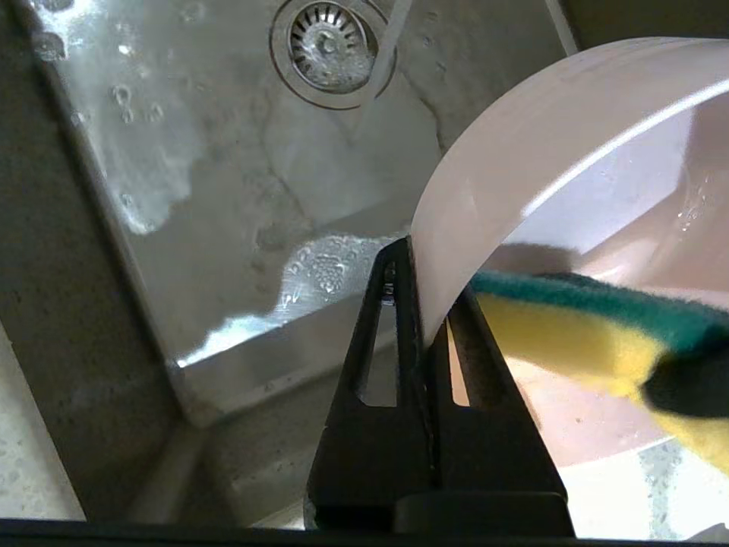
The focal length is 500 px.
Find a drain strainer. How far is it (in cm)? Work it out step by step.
Position in the image: (326, 31)
Opposite edges: (271, 33), (373, 61)
Apparent span = √((373 − 271)² + (61 − 33)²) = 106 px
Real span ≈ 9.7 cm
Depth = focal length × real span ÷ apparent span = 500 × 9.7 ÷ 106 = 45.8 cm
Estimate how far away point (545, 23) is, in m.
0.502
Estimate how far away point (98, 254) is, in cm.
36.1
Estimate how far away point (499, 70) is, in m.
0.493
